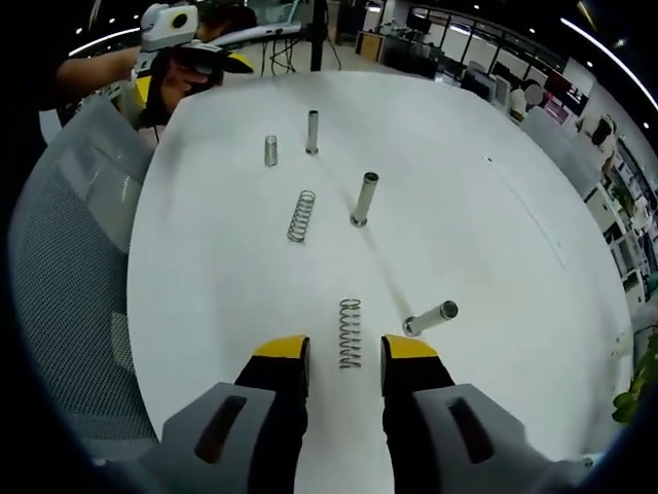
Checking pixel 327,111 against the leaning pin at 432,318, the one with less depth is the leaning pin at 432,318.
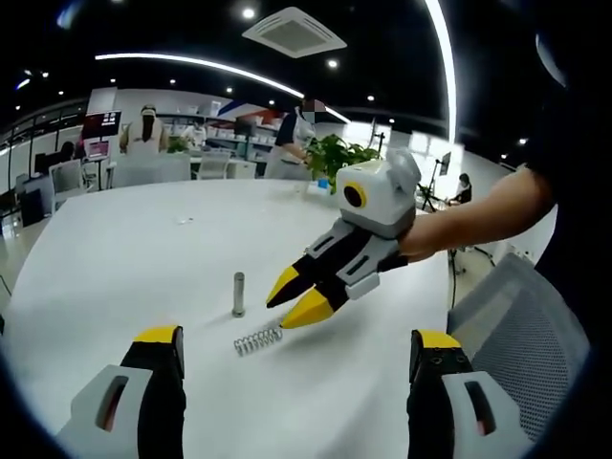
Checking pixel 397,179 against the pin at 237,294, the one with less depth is pixel 397,179.
